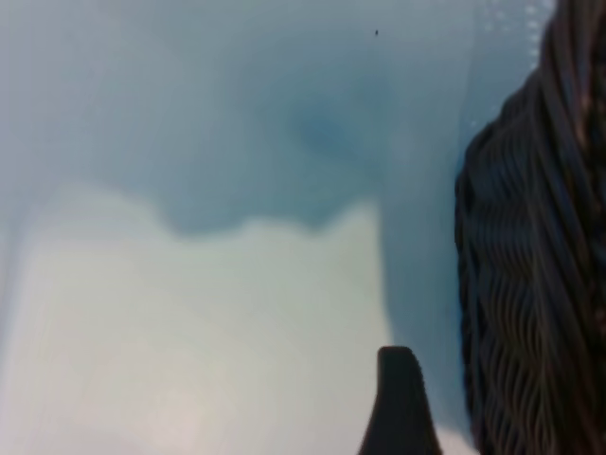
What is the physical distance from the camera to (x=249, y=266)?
7.40 inches

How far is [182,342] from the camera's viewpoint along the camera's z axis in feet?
0.611

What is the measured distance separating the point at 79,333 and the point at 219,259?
5.6 centimetres

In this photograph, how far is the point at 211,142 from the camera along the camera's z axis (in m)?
0.180

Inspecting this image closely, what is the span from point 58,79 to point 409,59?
12.8 cm

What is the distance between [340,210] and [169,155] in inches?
2.67

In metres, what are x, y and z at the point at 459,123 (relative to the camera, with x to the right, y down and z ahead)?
(0.061, -0.037, 0.200)

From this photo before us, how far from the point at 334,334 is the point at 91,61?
13.5cm

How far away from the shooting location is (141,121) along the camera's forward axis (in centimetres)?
17.5

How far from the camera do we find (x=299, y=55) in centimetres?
18.3

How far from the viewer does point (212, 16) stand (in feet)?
0.577

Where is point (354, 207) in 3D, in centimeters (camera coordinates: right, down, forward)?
(1.8, -0.3, 19.4)

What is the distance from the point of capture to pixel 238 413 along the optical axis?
194 millimetres

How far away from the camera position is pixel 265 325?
192 millimetres

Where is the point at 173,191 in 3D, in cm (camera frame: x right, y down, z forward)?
(-4.9, -0.9, 18.0)

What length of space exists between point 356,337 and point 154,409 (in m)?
0.083

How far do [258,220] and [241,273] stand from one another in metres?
0.021

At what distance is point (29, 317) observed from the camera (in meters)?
0.175
